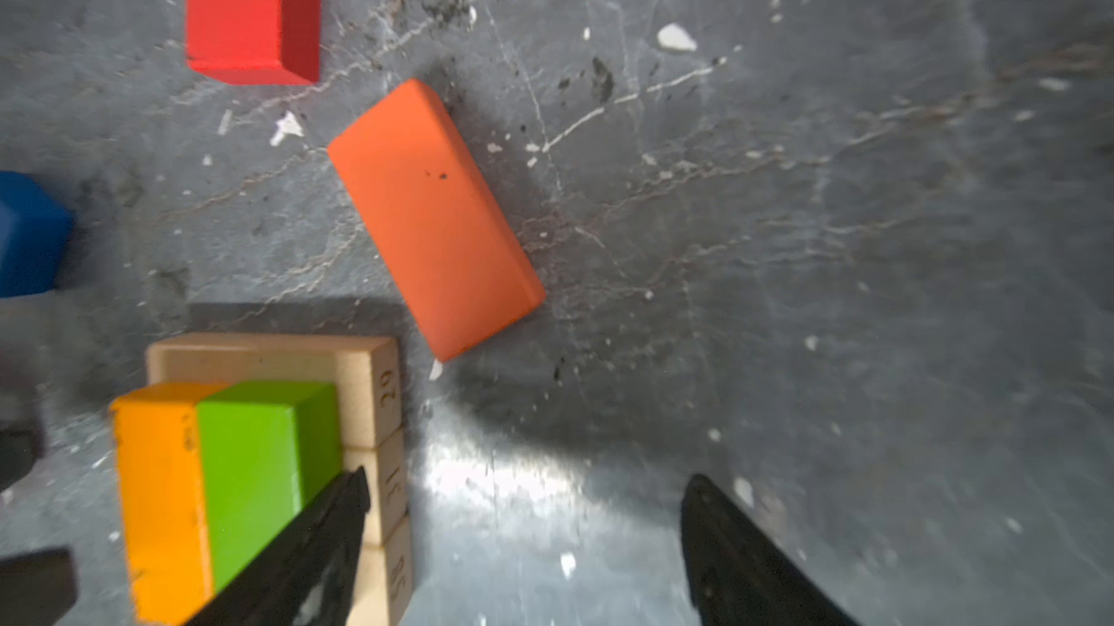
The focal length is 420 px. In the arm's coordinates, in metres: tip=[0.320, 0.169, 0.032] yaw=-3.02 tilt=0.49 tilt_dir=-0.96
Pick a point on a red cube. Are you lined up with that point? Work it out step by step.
Red cube: pixel (250, 11)
Where the gripper would land: (535, 449)
Offset right in the image: about -0.071 m
Offset up in the image: about 0.108 m
Image right, in the arm's axes = (cos(yaw), sin(yaw)) = (cos(-3.02), sin(-3.02)) = (-0.993, -0.121)
Image up, in the arm's axes = (-sin(yaw), cos(yaw)) = (0.121, -0.993)
Move = offset right * image right + offset up * image up = -0.071 * (-0.993, -0.121) + 0.108 * (0.121, -0.993) = (0.084, -0.099) m
Target = tip + move = (0.320, 0.169) + (0.084, -0.099) = (0.404, 0.070) m
Distance to move = sqrt(0.084^2 + (-0.099)^2) = 0.130 m
Lined up (within 0.02 m)? 0.130 >= 0.02, so no
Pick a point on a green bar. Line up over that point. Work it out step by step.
Green bar: pixel (256, 462)
Where the gripper would land: (535, 449)
Offset right in the image: about -0.063 m
Offset up in the image: about 0.003 m
Image right, in the arm's axes = (cos(yaw), sin(yaw)) = (cos(-3.02), sin(-3.02)) = (-0.993, -0.121)
Image up, in the arm's axes = (-sin(yaw), cos(yaw)) = (0.121, -0.993)
Move = offset right * image right + offset up * image up = -0.063 * (-0.993, -0.121) + 0.003 * (0.121, -0.993) = (0.063, 0.005) m
Target = tip + move = (0.320, 0.169) + (0.063, 0.005) = (0.383, 0.174) m
Distance to move = sqrt(0.063^2 + 0.005^2) = 0.063 m
Already lined up (within 0.02 m)? 0.063 >= 0.02, so no
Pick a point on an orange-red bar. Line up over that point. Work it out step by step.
Orange-red bar: pixel (433, 217)
Where the gripper would land: (535, 449)
Offset right in the image: about -0.022 m
Offset up in the image: about 0.059 m
Image right, in the arm's axes = (cos(yaw), sin(yaw)) = (cos(-3.02), sin(-3.02)) = (-0.993, -0.121)
Image up, in the arm's axes = (-sin(yaw), cos(yaw)) = (0.121, -0.993)
Move = offset right * image right + offset up * image up = -0.022 * (-0.993, -0.121) + 0.059 * (0.121, -0.993) = (0.029, -0.056) m
Target = tip + move = (0.320, 0.169) + (0.029, -0.056) = (0.349, 0.113) m
Distance to move = sqrt(0.029^2 + (-0.056)^2) = 0.063 m
Already lined up (within 0.02 m)? 0.063 >= 0.02, so no
